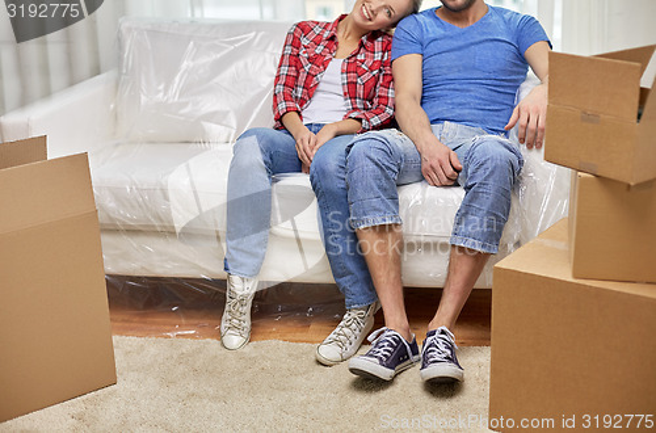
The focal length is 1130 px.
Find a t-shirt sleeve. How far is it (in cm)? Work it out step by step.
Pixel: (407, 38)
Opposite edges: (395, 59), (413, 16)
Span in the image = √((413 - 395)² + (59 - 16)²) = 47 px
Real span ≈ 14.8 cm
Depth = focal length × real span / span in the image = 1130 × 14.8 / 47 = 355.8 cm
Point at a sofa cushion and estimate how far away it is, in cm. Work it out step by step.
Pixel: (204, 194)
Opposite edges: (93, 179), (514, 226)
Span in the image = √((514 - 93)² + (226 - 179)²) = 424 px
Real span ≈ 130.9 cm
Depth = focal length × real span / span in the image = 1130 × 130.9 / 424 = 348.9 cm
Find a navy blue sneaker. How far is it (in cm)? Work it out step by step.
Pixel: (386, 356)
Opposite edges: (349, 370), (416, 343)
Span in the image = √((416 - 349)² + (370 - 343)²) = 72 px
Real span ≈ 20.0 cm
Depth = focal length × real span / span in the image = 1130 × 20.0 / 72 = 313.9 cm
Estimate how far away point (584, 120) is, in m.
2.499
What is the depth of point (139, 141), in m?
3.879
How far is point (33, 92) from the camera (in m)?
4.063
